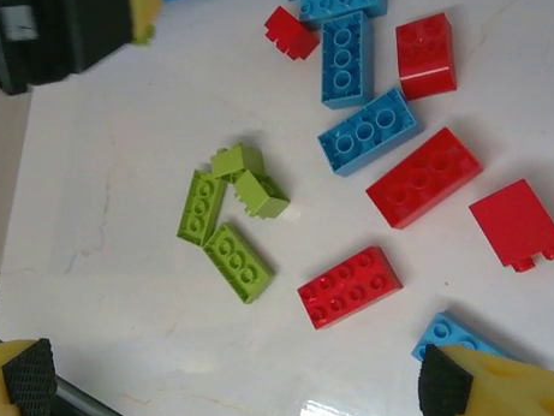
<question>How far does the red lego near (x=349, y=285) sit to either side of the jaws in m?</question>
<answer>0.076 metres right</answer>
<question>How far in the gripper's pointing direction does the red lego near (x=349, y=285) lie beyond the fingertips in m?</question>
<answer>0.188 metres</answer>
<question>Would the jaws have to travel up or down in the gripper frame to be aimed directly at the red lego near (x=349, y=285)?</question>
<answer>down</answer>
